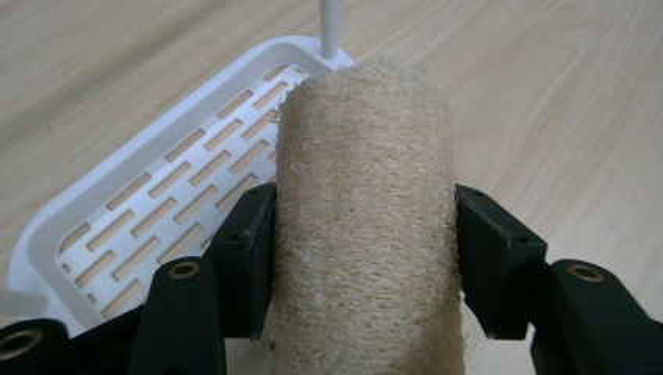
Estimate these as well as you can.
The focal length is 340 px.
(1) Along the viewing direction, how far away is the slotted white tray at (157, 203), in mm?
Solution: 148
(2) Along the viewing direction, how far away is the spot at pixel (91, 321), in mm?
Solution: 123
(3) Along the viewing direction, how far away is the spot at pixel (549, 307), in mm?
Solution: 64
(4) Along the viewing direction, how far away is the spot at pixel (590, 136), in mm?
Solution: 168
